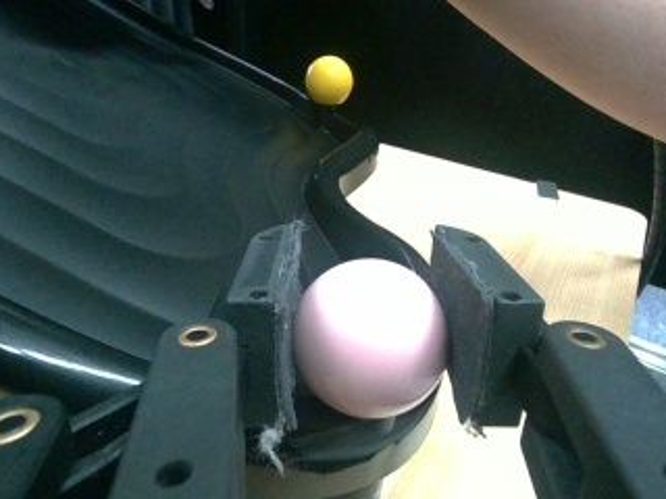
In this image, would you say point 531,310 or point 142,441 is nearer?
point 142,441

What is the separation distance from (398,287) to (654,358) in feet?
4.562

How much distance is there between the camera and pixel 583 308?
12.71 inches

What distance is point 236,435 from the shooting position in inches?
2.16

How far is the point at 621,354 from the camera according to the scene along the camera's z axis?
6.8 cm

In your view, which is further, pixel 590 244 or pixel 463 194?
pixel 463 194

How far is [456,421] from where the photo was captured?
233 millimetres

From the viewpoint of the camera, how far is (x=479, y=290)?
0.262ft

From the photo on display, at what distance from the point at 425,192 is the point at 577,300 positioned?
193mm

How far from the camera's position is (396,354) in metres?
0.087

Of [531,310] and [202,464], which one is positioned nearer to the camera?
[202,464]

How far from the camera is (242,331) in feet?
0.255

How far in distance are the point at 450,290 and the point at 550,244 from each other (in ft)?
1.140

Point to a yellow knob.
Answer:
[329, 80]

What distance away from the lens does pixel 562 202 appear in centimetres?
48.1

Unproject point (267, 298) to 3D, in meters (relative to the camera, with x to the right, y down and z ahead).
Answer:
(-0.011, 0.008, 0.078)

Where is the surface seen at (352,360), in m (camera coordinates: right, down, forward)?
(0.004, 0.021, 0.087)

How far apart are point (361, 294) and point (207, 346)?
3.5 cm
